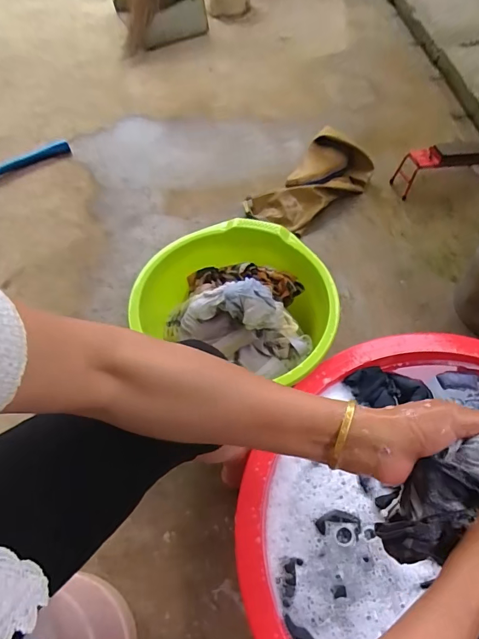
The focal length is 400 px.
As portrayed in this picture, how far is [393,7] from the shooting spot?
2003 mm

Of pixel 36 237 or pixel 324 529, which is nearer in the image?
pixel 324 529

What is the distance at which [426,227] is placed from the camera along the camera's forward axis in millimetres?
1197

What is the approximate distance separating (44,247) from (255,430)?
1.126 metres

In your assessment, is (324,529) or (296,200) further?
(296,200)

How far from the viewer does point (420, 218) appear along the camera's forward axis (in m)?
1.225

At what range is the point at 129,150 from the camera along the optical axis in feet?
5.186

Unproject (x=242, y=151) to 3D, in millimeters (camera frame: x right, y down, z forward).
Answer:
(32, -539, 1523)

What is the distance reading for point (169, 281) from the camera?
0.965 m

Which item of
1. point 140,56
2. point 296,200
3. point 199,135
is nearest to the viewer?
point 296,200

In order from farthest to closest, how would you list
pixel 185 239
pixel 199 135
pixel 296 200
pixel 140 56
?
pixel 140 56
pixel 199 135
pixel 296 200
pixel 185 239

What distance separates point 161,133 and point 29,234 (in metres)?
0.560

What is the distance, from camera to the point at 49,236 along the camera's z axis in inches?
49.83

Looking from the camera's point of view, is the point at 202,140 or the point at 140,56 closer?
the point at 202,140

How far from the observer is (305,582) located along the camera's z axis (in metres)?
0.542

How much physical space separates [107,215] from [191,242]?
0.462 m

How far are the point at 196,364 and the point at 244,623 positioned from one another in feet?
1.920

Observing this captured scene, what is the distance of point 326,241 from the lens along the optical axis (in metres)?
1.162

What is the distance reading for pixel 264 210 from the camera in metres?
1.224

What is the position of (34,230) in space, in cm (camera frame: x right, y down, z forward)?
(-55.8, -22.0, 128.6)

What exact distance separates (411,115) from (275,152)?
47.7cm

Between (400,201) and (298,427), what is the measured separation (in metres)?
1.175

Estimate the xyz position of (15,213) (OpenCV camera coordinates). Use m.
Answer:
(-0.628, -0.275, 1.339)
